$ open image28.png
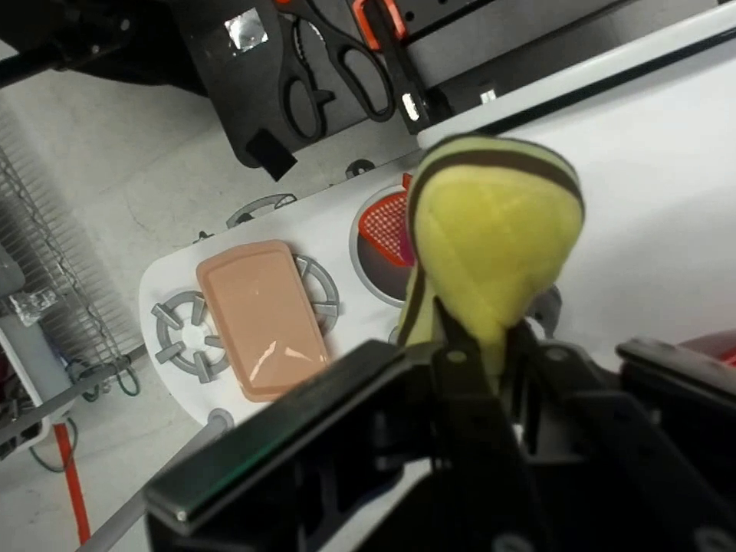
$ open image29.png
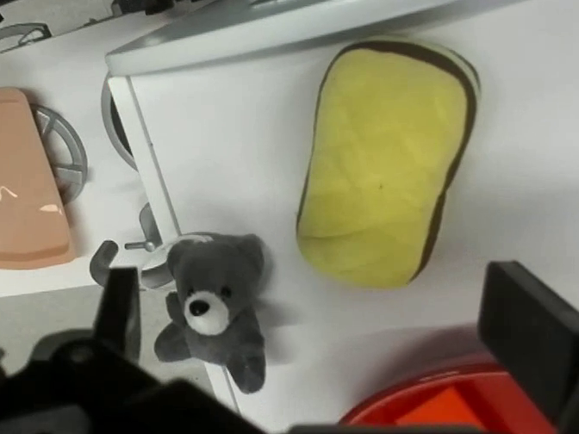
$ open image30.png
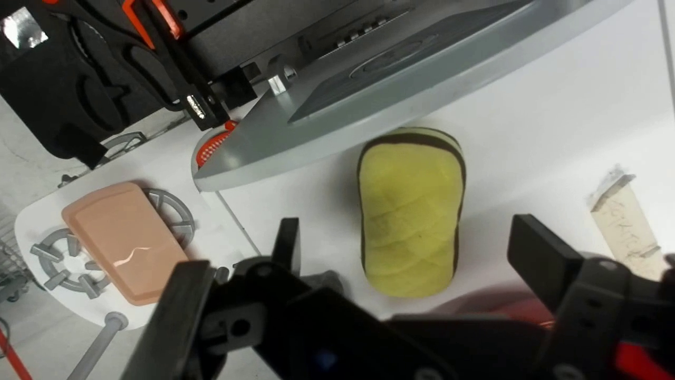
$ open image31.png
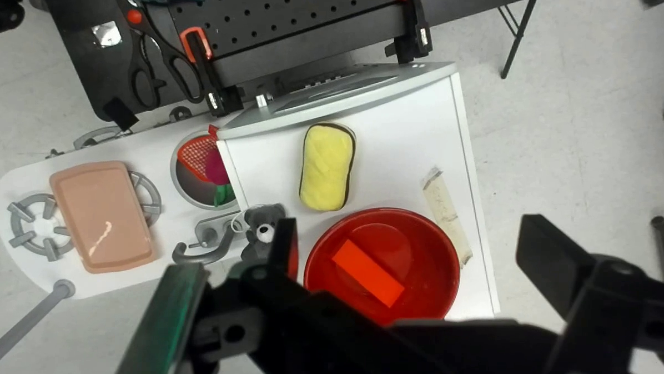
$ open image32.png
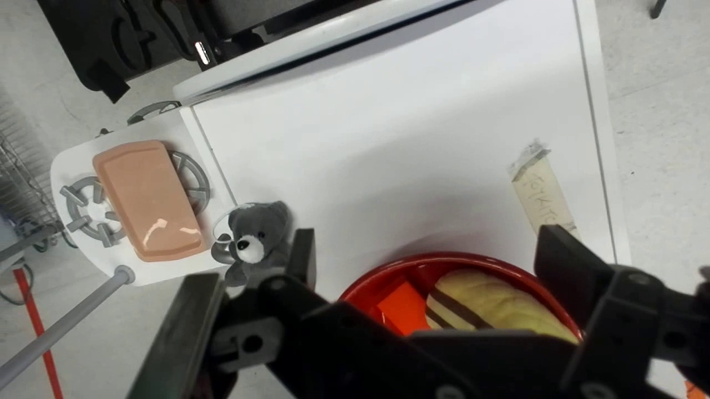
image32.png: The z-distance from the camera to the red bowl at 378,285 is 26.3 centimetres.
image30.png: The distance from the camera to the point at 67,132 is 33.6 centimetres.
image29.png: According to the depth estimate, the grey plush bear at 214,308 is 25.1 centimetres from the camera.
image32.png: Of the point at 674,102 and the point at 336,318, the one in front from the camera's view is the point at 336,318.
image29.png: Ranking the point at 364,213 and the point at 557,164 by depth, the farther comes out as the point at 557,164.
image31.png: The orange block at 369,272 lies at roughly 44.5 centimetres from the camera.
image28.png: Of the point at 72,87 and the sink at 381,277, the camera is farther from the point at 72,87.
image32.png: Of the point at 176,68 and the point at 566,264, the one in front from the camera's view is the point at 566,264.
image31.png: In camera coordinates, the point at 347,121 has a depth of 42.0 centimetres.
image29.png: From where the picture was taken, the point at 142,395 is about 9.5 centimetres away.
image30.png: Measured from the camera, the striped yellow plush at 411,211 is 17.1 centimetres away.
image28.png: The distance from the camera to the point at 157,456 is 148.3 centimetres.
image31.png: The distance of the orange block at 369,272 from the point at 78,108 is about 109.1 centimetres.
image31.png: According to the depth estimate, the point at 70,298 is 85.7 centimetres from the camera.
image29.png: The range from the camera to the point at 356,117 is 20.6 centimetres.
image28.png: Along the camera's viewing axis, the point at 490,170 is 14.1 centimetres out.
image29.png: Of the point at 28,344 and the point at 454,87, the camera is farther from the point at 28,344.
